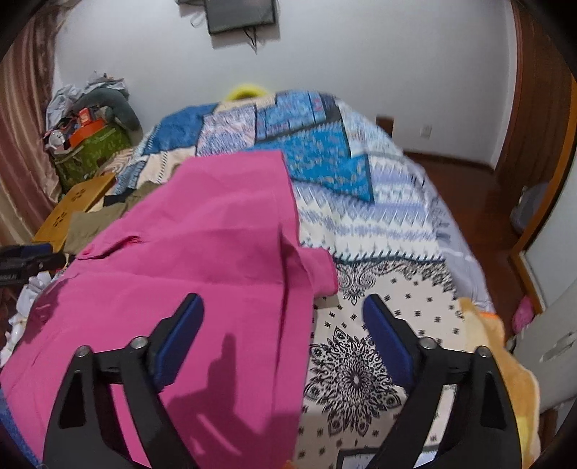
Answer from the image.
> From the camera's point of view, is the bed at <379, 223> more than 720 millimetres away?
no
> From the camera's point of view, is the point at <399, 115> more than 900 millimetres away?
yes
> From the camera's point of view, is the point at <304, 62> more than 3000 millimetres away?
no
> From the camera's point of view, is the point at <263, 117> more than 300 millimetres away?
yes
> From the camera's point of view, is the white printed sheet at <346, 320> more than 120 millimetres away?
yes
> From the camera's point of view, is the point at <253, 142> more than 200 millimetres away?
yes
